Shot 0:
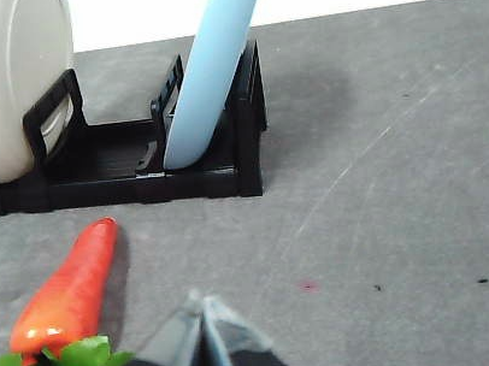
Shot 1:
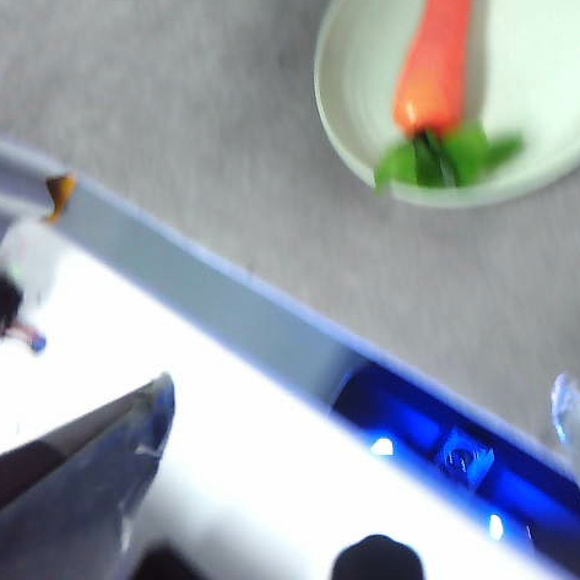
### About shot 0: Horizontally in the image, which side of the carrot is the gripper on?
right

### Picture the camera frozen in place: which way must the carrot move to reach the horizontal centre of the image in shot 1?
left

